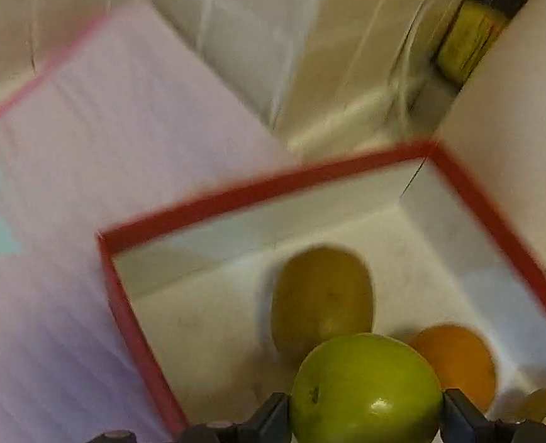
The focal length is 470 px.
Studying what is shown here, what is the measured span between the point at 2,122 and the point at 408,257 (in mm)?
300

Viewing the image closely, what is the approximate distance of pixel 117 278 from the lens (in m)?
0.194

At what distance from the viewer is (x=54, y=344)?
22.5cm

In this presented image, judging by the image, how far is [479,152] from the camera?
318mm

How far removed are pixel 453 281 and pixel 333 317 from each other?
0.131 meters

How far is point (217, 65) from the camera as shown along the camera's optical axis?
309mm

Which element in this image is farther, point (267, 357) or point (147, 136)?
point (147, 136)

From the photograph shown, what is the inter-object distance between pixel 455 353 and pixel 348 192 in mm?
124

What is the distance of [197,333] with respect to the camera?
0.816 feet

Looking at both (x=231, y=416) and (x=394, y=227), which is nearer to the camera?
(x=231, y=416)

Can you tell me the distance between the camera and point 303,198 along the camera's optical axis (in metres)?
0.274

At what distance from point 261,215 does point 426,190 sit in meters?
0.124

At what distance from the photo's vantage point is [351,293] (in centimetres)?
23.2

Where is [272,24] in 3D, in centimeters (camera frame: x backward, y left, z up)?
(-26.7, 0.4, 11.9)

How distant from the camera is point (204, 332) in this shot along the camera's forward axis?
0.820 feet

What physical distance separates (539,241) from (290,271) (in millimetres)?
221

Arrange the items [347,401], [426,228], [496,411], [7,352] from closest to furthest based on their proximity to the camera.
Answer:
1. [347,401]
2. [7,352]
3. [496,411]
4. [426,228]

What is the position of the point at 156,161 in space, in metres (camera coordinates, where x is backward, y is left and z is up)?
(-0.293, 0.075, 0.039)

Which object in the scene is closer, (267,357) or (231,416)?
(231,416)

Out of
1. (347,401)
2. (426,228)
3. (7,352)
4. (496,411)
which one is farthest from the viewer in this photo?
(426,228)

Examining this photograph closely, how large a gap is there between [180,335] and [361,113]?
25.3cm

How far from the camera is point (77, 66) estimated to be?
28.8 cm

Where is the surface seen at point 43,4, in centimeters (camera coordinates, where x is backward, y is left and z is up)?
(-29.8, 18.0, 16.7)
